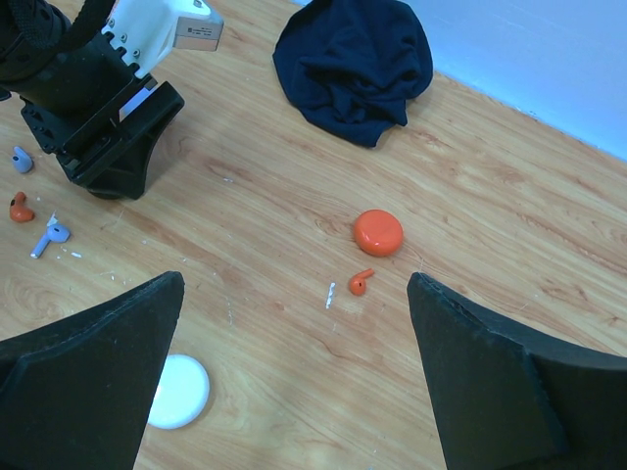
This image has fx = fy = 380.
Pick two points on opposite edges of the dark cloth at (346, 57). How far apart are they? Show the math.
True size: about 19.1 cm
Edges: (285, 27), (419, 94)
Apparent size = sqrt((419 - 285)^2 + (94 - 27)^2) = 150 px
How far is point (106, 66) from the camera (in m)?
0.255
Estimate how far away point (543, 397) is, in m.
0.066
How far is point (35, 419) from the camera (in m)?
0.071
